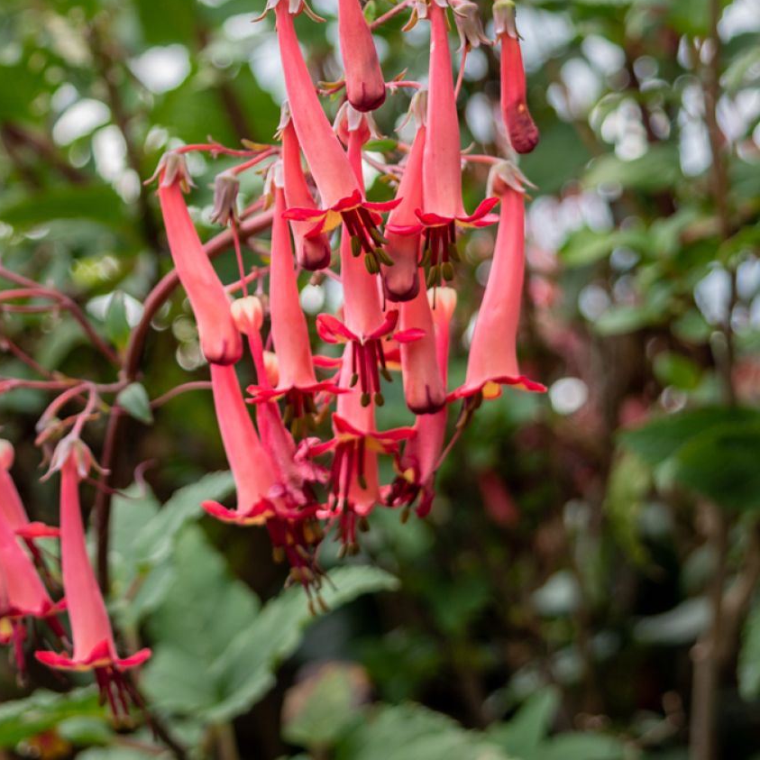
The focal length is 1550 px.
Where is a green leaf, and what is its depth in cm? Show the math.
Position in the image: (282, 637)
Opposite edges: (206, 713), (369, 565)
Apparent size = √((369 - 206)² + (713 - 565)²) = 220 px
True size ≈ 4.7 cm
Depth = focal length · true size / apparent size = 1550 · 4.7 / 220 = 33.1 cm
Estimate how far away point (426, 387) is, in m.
0.235
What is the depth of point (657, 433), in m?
0.374
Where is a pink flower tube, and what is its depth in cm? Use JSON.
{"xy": [443, 151], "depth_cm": 23.3}
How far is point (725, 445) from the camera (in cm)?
35.4
